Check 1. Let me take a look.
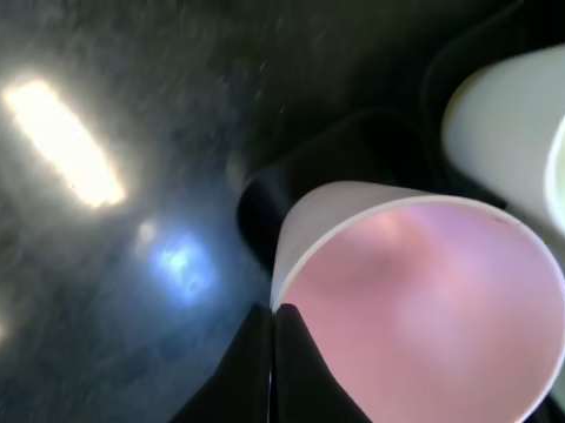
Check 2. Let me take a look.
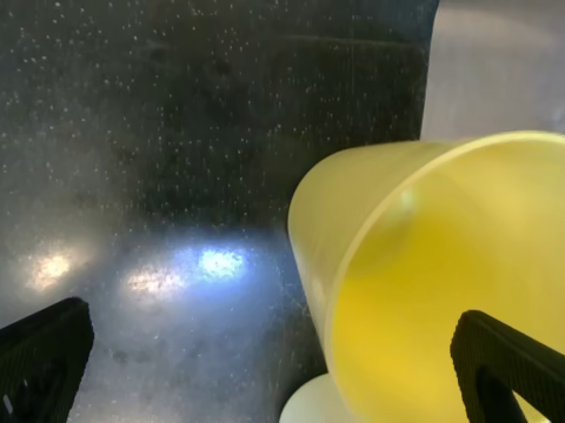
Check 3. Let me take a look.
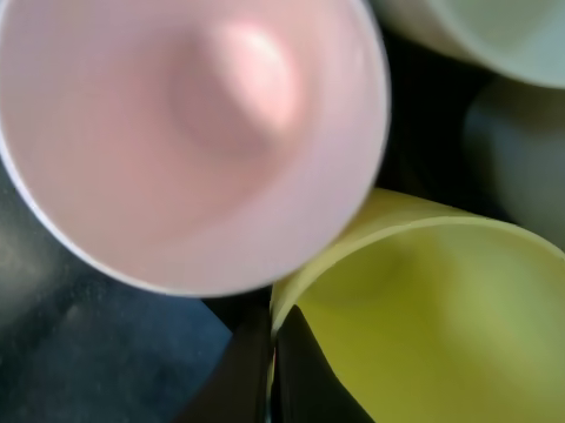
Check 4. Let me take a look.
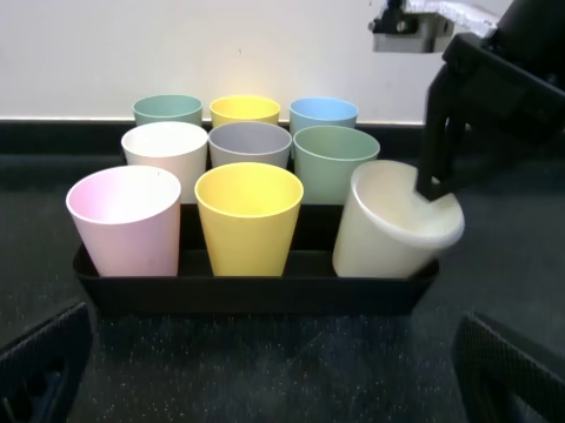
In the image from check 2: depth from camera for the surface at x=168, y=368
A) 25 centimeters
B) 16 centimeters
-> B
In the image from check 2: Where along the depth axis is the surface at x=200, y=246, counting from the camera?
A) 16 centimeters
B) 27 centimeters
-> A
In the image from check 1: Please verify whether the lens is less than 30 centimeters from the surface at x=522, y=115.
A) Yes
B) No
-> A
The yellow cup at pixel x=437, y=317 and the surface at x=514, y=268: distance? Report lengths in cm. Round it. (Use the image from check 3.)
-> 4 centimeters
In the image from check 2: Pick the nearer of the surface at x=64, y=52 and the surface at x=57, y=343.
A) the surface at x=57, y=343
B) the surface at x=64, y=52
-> A
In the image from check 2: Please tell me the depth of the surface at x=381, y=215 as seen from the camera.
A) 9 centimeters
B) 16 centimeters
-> B
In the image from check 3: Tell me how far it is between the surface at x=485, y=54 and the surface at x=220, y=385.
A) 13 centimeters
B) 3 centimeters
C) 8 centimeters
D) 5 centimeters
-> C
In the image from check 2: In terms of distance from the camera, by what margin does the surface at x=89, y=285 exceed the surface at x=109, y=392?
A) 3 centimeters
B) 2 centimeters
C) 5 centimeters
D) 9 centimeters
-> D
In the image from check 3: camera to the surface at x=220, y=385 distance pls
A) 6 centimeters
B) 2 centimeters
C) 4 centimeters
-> A
